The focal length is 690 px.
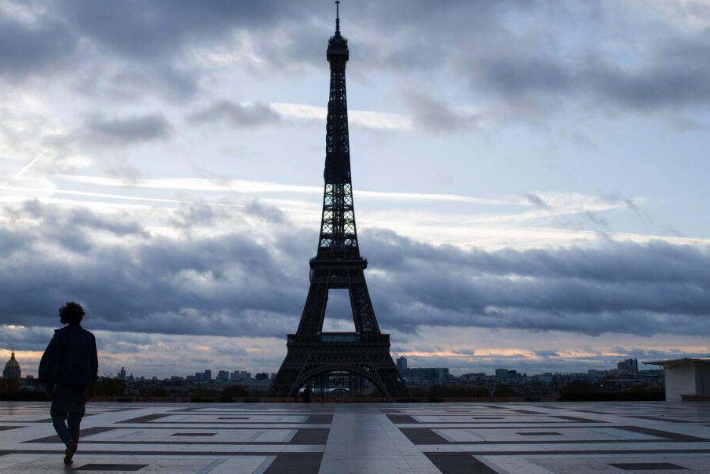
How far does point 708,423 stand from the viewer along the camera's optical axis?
1678 cm

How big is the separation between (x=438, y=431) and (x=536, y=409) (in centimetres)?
1176

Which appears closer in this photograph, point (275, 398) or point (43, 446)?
point (43, 446)

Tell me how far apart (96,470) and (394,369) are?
59034 millimetres

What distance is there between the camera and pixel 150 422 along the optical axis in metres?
16.8

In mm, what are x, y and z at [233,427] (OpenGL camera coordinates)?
(-2736, -4279, -15613)

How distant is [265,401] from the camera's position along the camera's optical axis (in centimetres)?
3348

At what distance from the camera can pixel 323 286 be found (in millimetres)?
74262

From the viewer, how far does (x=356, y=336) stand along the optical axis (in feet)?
225

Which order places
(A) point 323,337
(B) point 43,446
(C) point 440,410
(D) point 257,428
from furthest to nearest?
(A) point 323,337 → (C) point 440,410 → (D) point 257,428 → (B) point 43,446

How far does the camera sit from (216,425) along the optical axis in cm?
1605

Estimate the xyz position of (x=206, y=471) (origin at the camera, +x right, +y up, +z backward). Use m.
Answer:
(-1.81, -2.84, -8.42)

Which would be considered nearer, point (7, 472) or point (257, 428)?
point (7, 472)

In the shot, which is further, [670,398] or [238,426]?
[670,398]

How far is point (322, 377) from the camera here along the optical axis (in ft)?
242

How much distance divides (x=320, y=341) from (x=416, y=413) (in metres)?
46.1

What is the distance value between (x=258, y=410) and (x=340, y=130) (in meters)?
56.3

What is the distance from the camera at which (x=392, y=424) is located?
17.3 metres

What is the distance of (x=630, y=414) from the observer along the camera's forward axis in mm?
20636

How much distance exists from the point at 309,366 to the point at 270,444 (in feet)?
183

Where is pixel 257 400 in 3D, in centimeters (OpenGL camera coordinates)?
(-471, -786, -3337)

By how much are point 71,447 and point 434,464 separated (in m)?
4.73

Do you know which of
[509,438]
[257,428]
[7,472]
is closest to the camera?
[7,472]
